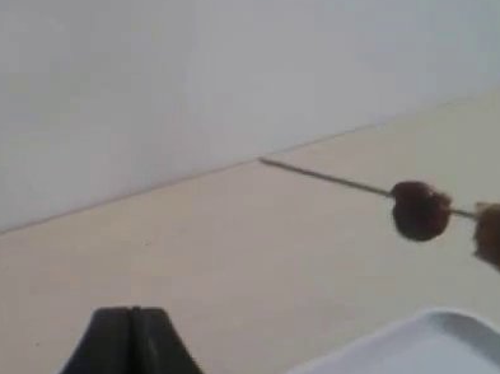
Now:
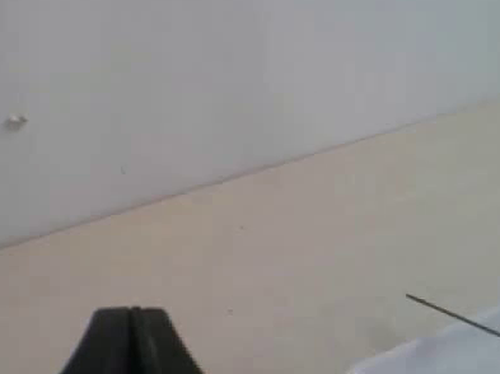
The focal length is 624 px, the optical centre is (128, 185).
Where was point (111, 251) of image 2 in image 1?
[14, 268]
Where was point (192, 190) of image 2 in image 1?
[101, 203]
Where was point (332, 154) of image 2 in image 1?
[237, 170]
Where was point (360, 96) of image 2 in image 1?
[264, 114]
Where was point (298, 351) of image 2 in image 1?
out of view
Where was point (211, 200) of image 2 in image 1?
[119, 215]
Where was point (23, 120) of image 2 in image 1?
out of view
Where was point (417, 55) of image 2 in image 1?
[318, 76]
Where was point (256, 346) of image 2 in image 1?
hidden
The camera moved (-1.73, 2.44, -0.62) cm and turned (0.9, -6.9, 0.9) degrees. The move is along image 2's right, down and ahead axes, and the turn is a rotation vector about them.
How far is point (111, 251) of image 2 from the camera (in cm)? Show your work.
Same point in image 1: (14, 268)
Lens distortion: small
Corrected for the turn = (14, 268) rotated by (-0.9, 6.9, -0.9) degrees = (92, 278)
Disparity in y = 278 - 251 = 27 px
Pixels from centre = 278 - 185 = 93 px
Depth = (focal length * move down - pixels from centre * move ahead) / disparity = (624 * 2.44 - 93 * (-0.62)) / 27 = (1522.56 - (-57.66)) / 27 = 1580.22 / 27 = 58.5 cm
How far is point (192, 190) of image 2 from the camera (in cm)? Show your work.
Same point in image 1: (101, 203)
Lens distortion: small
Corrected for the turn = (101, 203) rotated by (-0.9, 6.9, -0.9) degrees = (177, 213)
Disparity in y = 213 - 190 = 23 px
Pixels from centre = 213 - 185 = 28 px
Depth = (focal length * move down - pixels from centre * move ahead) / disparity = (624 * 2.44 - 28 * (-0.62)) / 23 = (1522.56 - (-17.36)) / 23 = 1539.92 / 23 = 67.0 cm
